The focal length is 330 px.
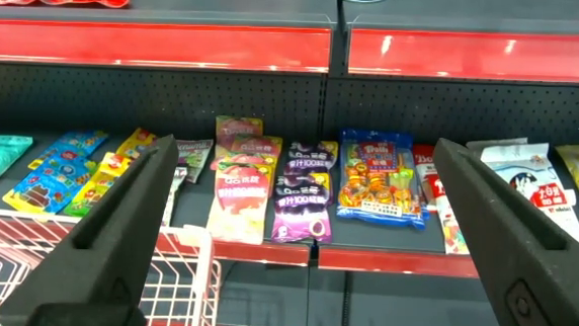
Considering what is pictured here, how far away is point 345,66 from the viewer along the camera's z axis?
321mm

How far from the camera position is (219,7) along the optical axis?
0.327 m

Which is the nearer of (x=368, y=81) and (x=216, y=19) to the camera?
(x=216, y=19)

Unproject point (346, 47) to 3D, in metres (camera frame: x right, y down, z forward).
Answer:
(0.054, -0.109, 0.311)

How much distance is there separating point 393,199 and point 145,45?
1.642 ft

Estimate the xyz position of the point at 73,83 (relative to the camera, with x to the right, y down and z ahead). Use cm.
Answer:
(-50.2, -18.5, 74.9)

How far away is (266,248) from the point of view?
0.607m

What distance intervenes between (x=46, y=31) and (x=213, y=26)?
0.598ft

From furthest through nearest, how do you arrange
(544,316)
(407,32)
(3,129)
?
(3,129), (407,32), (544,316)

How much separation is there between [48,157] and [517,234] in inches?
36.45

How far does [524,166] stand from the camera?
2.209ft

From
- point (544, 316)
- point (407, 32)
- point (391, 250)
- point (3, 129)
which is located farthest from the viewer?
point (3, 129)

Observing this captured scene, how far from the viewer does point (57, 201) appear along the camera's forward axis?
69.8 centimetres

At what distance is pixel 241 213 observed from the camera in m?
0.633

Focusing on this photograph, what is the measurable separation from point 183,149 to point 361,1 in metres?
0.556

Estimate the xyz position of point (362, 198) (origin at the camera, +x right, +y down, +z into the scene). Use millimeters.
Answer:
(142, 70, 638)

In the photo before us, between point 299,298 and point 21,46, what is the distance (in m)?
0.851

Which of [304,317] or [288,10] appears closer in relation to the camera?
[288,10]

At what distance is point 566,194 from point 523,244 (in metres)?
0.735

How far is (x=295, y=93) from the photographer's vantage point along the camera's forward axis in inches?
28.47

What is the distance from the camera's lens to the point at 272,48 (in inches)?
12.36

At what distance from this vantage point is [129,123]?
0.825 meters

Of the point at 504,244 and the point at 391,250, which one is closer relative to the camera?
the point at 504,244
